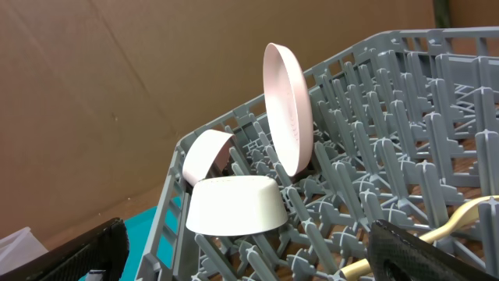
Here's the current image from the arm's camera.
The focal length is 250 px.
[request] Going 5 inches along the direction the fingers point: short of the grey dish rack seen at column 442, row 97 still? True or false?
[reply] true
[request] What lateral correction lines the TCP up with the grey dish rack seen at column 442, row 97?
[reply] right 9.9 inches
